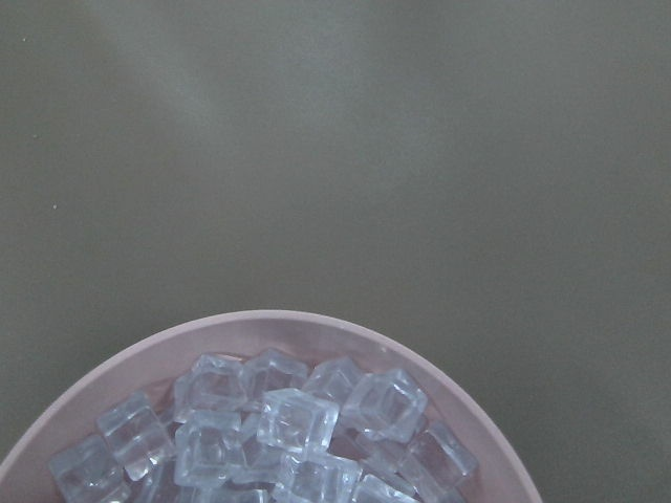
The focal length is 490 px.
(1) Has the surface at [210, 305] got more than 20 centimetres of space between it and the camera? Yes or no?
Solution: Yes.
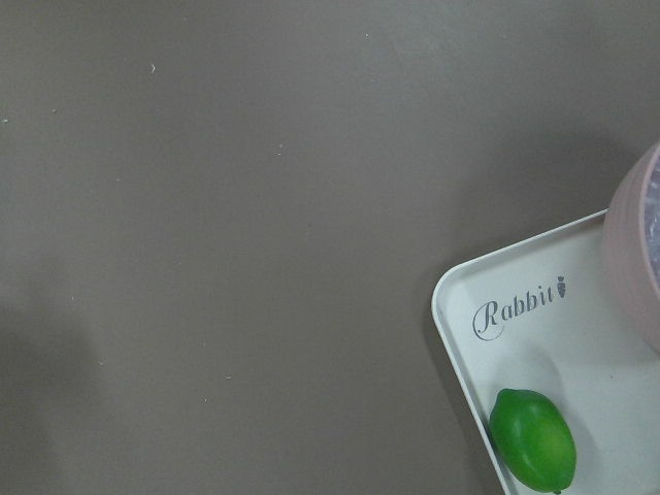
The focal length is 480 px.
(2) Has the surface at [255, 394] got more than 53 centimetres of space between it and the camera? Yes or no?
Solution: No.
